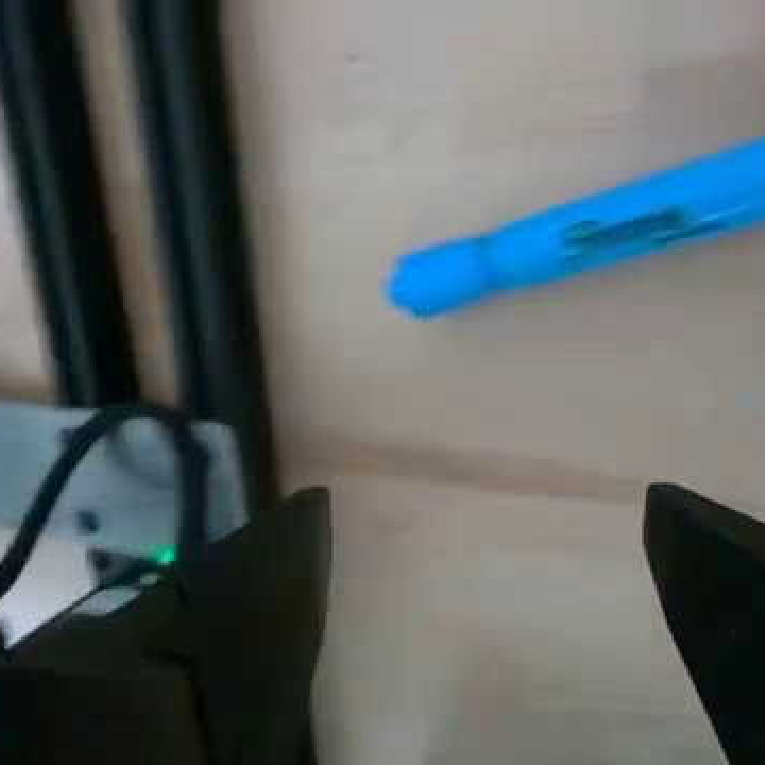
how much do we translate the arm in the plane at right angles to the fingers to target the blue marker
Right 4.3 cm, up 4.4 cm
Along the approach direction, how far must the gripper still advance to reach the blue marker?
5.6 cm
